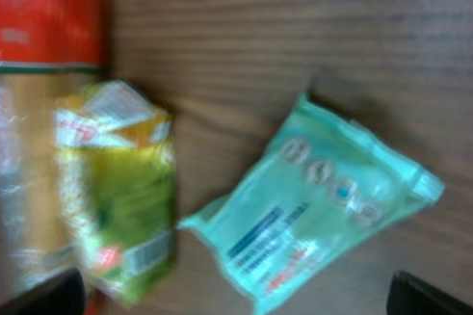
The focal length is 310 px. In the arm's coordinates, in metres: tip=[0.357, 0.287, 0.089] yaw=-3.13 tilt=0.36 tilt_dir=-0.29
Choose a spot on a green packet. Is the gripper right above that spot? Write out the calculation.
Green packet: at (118, 201)
Where the gripper would land: (281, 201)
Gap right in the picture ~ -0.096 m
Gap up in the picture ~ -0.014 m
Picture right, in the arm's axes = (cos(yaw), sin(yaw)) = (cos(-3.13), sin(-3.13)) = (-1.000, -0.012)
Picture up, in the arm's axes = (-sin(yaw), cos(yaw)) = (0.012, -1.000)
Move = gap right * picture right + gap up * picture up = -0.096 * (-1.000, -0.012) + (-0.014) * (0.012, -1.000) = (0.096, 0.015) m
Target = tip + move = (0.357, 0.287) + (0.096, 0.015) = (0.453, 0.302) m
Length of the move = sqrt(0.096**2 + 0.015**2) = 0.097 m
Lined up (within 0.02 m)? 0.097 >= 0.02, so no
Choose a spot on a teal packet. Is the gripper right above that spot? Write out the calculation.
Teal packet: at (316, 208)
Where the gripper would land: (281, 201)
Gap right in the picture ~ 0.017 m
Gap up in the picture ~ -0.002 m
Picture right, in the arm's axes = (cos(yaw), sin(yaw)) = (cos(-3.13), sin(-3.13)) = (-1.000, -0.012)
Picture up, in the arm's axes = (-sin(yaw), cos(yaw)) = (0.012, -1.000)
Move = gap right * picture right + gap up * picture up = 0.017 * (-1.000, -0.012) + (-0.002) * (0.012, -1.000) = (-0.017, 0.002) m
Target = tip + move = (0.357, 0.287) + (-0.017, 0.002) = (0.340, 0.289) m
Length of the move = sqrt((-0.017)**2 + 0.002**2) = 0.017 m
Lined up (within 0.02 m)? 0.017 < 0.02, so yes
